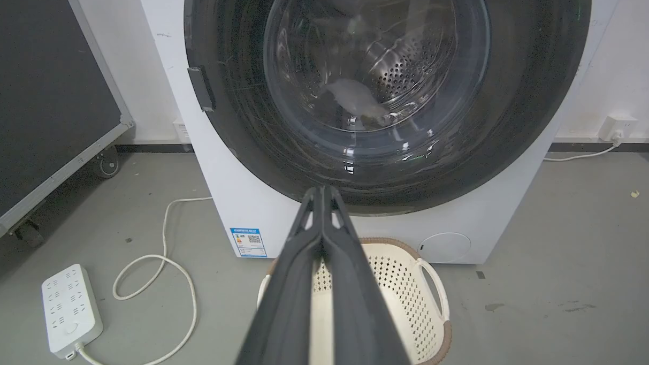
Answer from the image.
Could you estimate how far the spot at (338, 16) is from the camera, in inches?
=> 13.9
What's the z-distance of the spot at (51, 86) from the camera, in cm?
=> 75.2
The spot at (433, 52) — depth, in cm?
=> 37.4
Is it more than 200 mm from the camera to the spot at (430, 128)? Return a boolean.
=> True
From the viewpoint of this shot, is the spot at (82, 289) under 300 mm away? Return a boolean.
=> False
